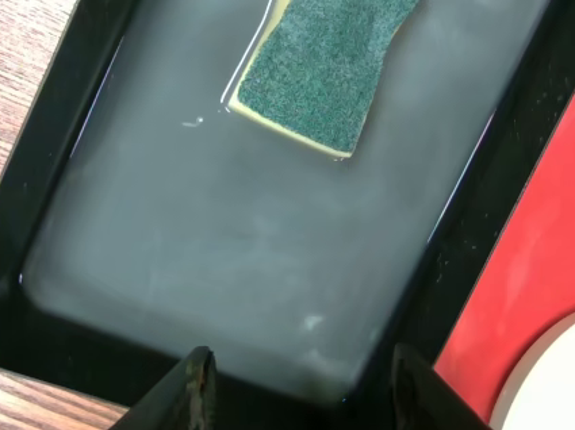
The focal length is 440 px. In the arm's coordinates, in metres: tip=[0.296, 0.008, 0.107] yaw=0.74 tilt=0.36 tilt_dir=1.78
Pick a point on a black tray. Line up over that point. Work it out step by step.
Black tray: at (210, 268)
Where the gripper would land: (256, 250)
Error right in the picture ≈ -0.022 m
Error up in the picture ≈ -0.009 m
Picture right, in the arm's axes = (cos(yaw), sin(yaw)) = (cos(0.74), sin(0.74)) = (0.738, 0.674)
Picture up, in the arm's axes = (-sin(yaw), cos(yaw)) = (-0.674, 0.738)
Move = error right × picture right + error up × picture up = -0.022 × (0.738, 0.674) + (-0.009) × (-0.674, 0.738) = (-0.010, -0.021) m
New position = tip + move = (0.296, 0.008) + (-0.010, -0.021) = (0.286, -0.013) m
Distance to move = √((-0.010)² + (-0.021)²) = 0.023 m
Lined up already (within 0.02 m)? 0.023 ≥ 0.02, so no
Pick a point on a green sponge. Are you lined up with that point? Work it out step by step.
Green sponge: at (332, 58)
Where the gripper would land: (256, 250)
Error right in the picture ≈ 0.029 m
Error up in the picture ≈ 0.083 m
Picture right, in the arm's axes = (cos(yaw), sin(yaw)) = (cos(0.74), sin(0.74)) = (0.738, 0.674)
Picture up, in the arm's axes = (-sin(yaw), cos(yaw)) = (-0.674, 0.738)
Move = error right × picture right + error up × picture up = 0.029 × (0.738, 0.674) + 0.083 × (-0.674, 0.738) = (-0.035, 0.081) m
New position = tip + move = (0.296, 0.008) + (-0.035, 0.081) = (0.261, 0.089) m
Distance to move = √((-0.035)² + 0.081²) = 0.088 m
Lined up (within 0.02 m)? 0.088 ≥ 0.02, so no
